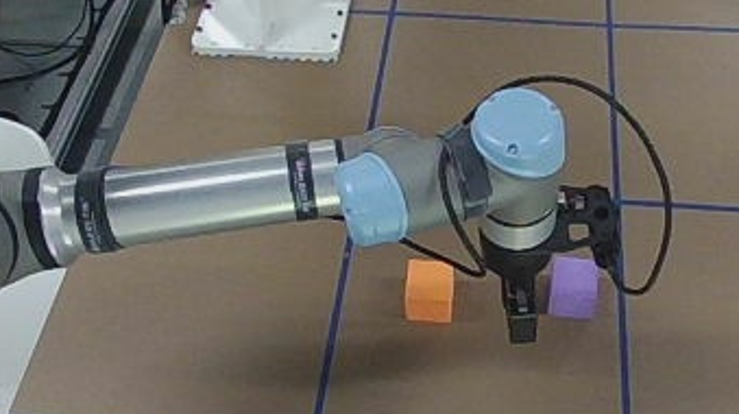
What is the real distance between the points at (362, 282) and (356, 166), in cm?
51.4
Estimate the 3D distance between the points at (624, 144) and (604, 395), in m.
0.431
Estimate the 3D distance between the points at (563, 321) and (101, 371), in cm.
62.4
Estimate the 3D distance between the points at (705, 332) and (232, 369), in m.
0.642
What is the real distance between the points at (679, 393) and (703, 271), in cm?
19.5
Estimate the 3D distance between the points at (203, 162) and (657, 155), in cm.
76.2
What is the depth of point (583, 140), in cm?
129.4
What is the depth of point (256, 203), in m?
0.749
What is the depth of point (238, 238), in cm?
118.7
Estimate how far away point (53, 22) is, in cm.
248.8
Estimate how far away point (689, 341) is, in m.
1.096
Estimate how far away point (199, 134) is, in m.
1.308
